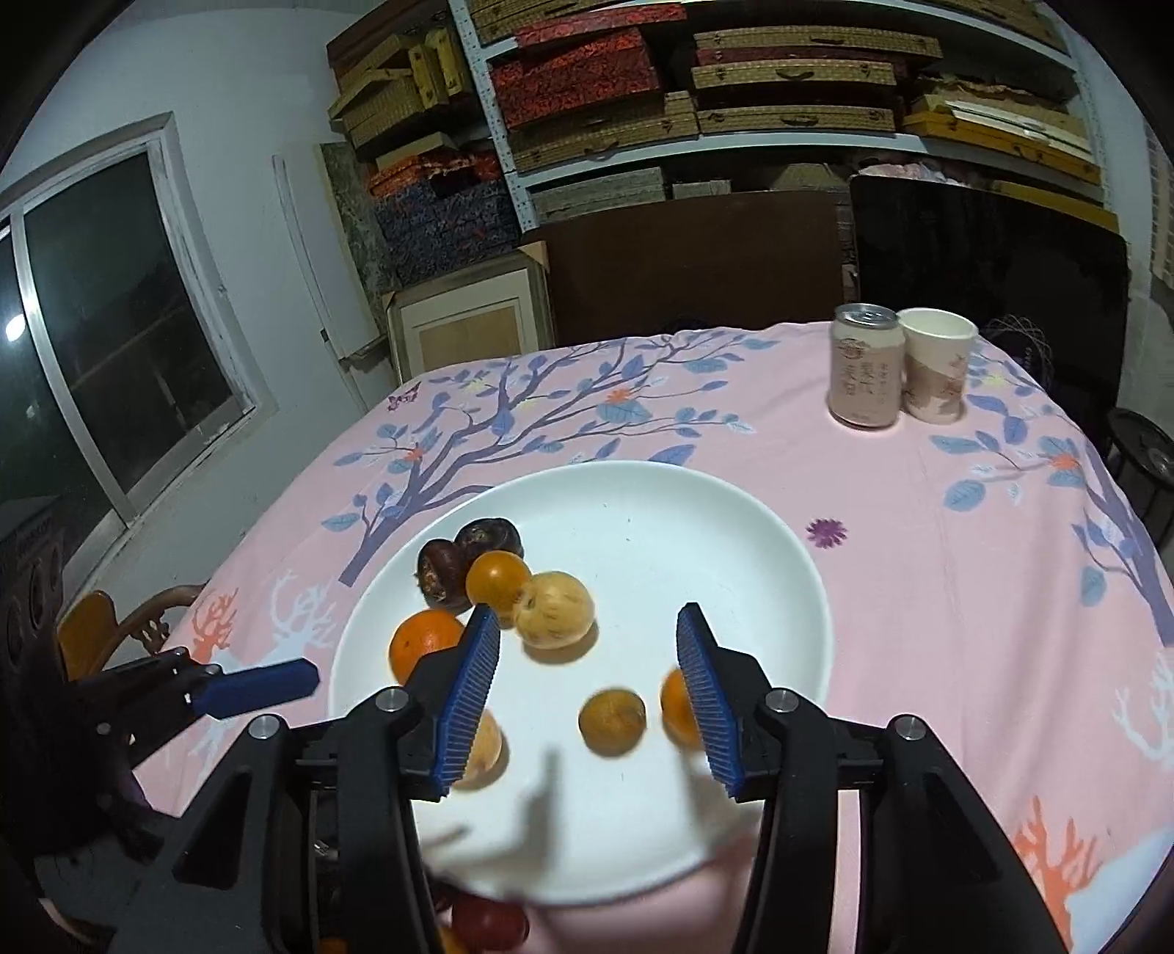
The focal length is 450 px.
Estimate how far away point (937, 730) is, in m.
0.137
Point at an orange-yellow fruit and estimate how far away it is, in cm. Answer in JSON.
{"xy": [430, 630], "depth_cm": 20.3}
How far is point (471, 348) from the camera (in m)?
1.352
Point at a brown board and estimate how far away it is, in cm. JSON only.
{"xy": [743, 260], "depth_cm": 102.4}
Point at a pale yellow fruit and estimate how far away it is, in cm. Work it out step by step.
Location: (556, 607)
Endpoints: (513, 610), (594, 610)
Size in the image = 594 − 513 = 81 px
Real size ≈ 3.9 cm
Depth = focal length × real size ÷ size in the image = 450 × 3.9 ÷ 81 = 21.7 cm
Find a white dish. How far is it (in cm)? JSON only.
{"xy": [572, 826], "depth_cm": 15.2}
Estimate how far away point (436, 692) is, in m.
0.081
